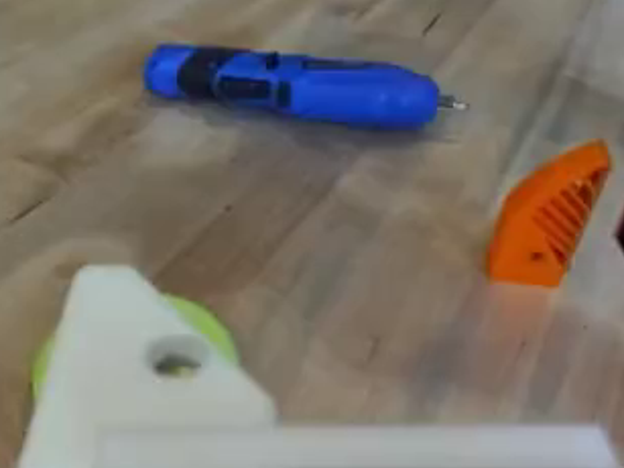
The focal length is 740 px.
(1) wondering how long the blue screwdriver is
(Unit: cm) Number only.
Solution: 23.4
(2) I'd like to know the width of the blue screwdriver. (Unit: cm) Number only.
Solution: 4.3
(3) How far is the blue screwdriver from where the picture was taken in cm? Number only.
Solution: 50.0
